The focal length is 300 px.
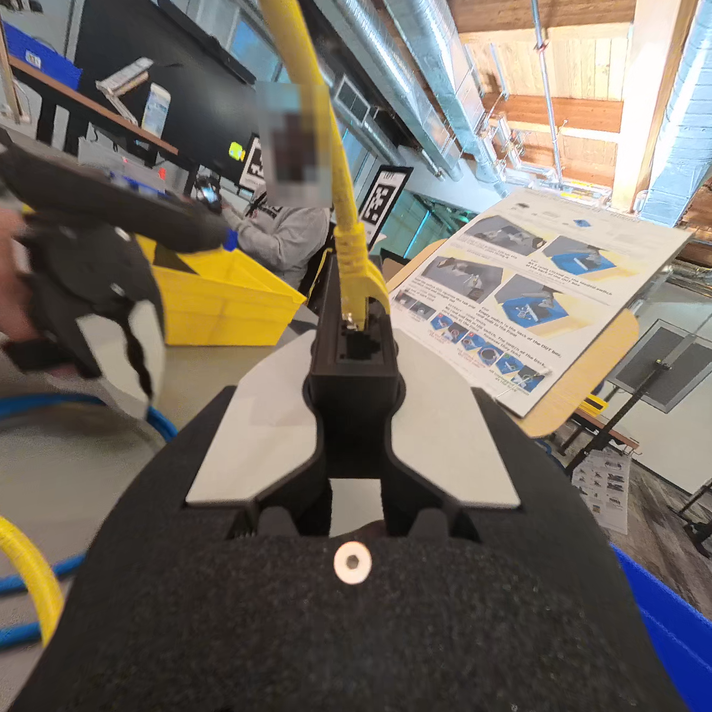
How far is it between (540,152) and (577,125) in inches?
53.55

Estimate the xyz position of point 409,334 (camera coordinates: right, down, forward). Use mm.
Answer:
(84, -34, 469)

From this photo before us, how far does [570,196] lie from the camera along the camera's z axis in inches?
164.55

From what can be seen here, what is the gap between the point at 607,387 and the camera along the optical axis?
13.694 feet

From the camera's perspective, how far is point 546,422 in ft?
1.168

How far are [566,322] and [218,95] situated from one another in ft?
13.385

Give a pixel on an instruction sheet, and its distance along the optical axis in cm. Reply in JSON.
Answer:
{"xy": [539, 289], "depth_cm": 44.4}

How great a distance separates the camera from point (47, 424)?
0.217 metres

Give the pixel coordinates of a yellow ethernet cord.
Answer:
(346,231)

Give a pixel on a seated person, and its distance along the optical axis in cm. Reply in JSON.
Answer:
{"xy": [285, 235], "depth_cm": 120.2}

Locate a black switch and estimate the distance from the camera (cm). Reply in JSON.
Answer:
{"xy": [352, 369], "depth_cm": 8.3}

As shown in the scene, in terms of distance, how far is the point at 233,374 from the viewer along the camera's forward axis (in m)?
0.393

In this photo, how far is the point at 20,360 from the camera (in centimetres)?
18.9

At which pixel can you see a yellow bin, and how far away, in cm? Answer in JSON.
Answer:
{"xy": [231, 300], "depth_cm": 39.6}

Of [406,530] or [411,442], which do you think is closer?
[411,442]

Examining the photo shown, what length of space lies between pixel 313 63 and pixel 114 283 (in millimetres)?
220

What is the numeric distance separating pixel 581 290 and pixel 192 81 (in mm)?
4009

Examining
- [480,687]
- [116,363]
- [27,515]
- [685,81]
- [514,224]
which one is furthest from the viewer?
[685,81]

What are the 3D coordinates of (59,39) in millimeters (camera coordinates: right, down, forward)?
(-3035, -3236, 3054)

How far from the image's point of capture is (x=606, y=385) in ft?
13.692

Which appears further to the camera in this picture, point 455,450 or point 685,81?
point 685,81

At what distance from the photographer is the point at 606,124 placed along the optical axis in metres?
3.207
